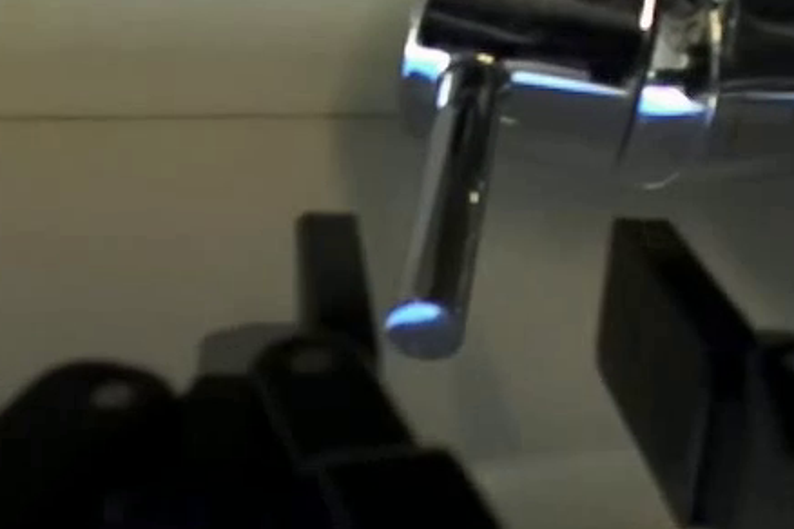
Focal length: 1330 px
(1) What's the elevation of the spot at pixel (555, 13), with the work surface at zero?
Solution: 0.069 m
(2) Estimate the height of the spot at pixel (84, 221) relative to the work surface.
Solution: 0.033 m
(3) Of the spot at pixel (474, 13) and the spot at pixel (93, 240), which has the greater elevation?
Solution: the spot at pixel (474, 13)
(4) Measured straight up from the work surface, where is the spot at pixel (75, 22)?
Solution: 0.000 m
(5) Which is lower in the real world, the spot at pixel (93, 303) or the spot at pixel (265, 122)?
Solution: the spot at pixel (265, 122)
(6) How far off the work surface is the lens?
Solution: 0.231 m
